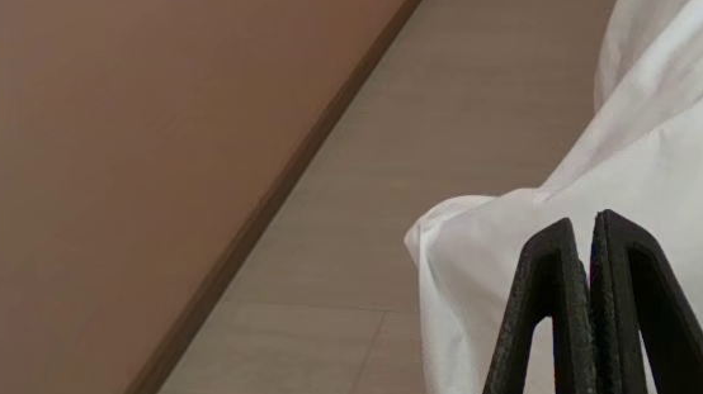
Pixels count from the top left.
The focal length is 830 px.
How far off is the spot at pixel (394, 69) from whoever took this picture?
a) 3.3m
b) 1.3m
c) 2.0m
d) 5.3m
c) 2.0m

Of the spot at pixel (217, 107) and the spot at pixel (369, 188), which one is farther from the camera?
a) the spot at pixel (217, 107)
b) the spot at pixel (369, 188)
b) the spot at pixel (369, 188)

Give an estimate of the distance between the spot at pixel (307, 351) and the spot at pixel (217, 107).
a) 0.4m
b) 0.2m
a) 0.4m

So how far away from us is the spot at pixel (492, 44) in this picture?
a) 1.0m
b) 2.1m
b) 2.1m

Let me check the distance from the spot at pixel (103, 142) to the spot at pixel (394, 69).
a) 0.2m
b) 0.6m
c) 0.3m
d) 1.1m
d) 1.1m

